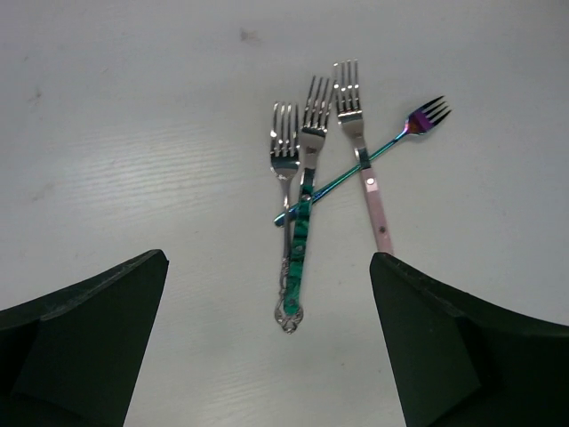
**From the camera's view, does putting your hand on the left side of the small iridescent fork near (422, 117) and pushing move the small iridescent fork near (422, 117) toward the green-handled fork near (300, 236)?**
No

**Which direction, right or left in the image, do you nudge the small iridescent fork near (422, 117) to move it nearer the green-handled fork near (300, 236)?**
Left

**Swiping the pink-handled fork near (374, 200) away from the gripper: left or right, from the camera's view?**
Right

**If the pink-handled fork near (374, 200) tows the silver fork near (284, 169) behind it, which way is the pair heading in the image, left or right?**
Right

